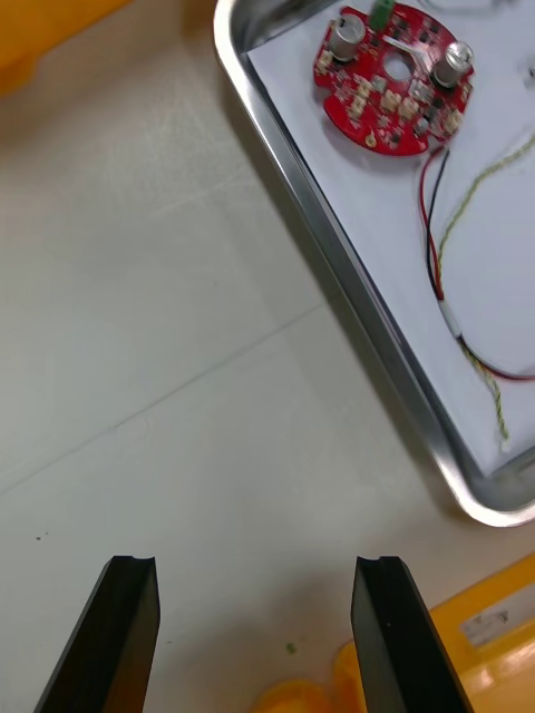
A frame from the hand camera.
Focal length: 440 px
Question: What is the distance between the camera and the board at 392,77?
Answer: 25.5 cm

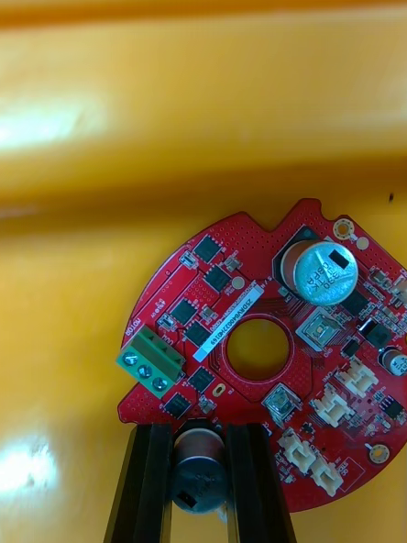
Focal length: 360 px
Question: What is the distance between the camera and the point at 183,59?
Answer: 9.3 cm

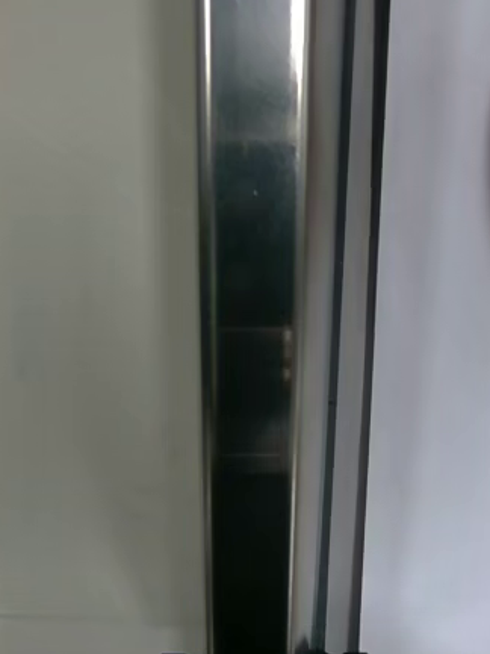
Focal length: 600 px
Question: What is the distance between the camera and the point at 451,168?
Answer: 8.7 cm

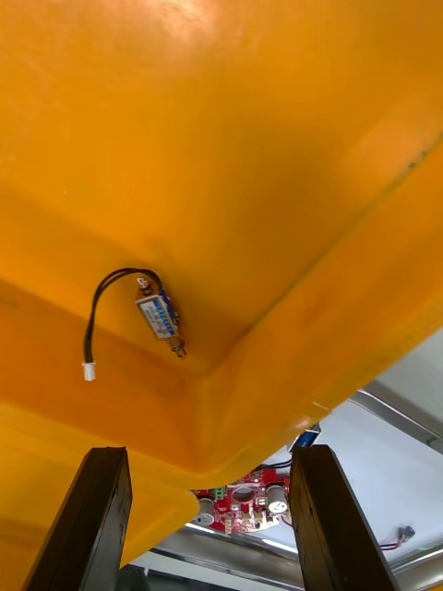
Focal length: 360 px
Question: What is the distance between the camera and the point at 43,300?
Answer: 20.6 cm

